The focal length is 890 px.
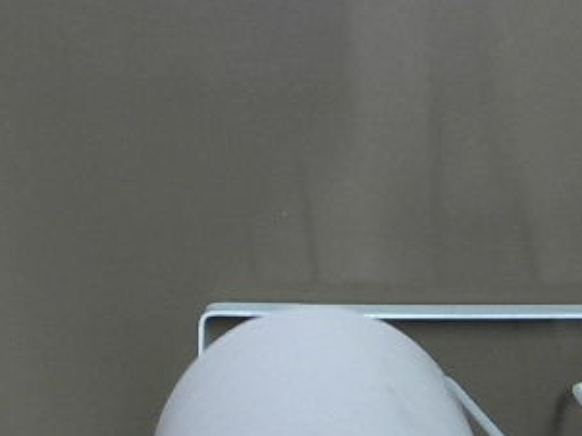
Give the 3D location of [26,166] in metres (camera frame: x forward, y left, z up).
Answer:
(0.341, 0.102, 0.020)

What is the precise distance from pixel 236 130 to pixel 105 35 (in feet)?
0.203

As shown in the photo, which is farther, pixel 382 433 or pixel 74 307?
pixel 74 307

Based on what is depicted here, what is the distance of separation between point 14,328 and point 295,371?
0.726 feet

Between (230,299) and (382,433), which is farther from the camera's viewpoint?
(230,299)

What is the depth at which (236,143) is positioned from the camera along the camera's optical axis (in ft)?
1.107

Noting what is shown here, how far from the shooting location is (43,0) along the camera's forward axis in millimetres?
333

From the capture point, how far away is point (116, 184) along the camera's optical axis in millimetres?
341

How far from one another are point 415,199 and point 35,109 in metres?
0.149

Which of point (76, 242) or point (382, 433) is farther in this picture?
point (76, 242)

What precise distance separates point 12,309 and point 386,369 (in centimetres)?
22.3

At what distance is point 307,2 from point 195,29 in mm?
43

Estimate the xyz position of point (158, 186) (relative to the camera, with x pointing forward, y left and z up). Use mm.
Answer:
(340, 51, 12)

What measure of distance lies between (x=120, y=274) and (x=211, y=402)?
0.193 m

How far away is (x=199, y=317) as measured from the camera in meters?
0.346

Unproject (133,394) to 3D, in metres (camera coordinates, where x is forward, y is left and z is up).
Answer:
(0.350, 0.061, -0.068)

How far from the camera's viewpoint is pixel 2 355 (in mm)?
350

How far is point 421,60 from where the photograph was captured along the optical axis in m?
0.331

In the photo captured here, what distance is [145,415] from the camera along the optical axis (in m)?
0.352

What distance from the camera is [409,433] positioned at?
5.93 inches

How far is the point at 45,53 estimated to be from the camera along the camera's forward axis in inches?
13.19
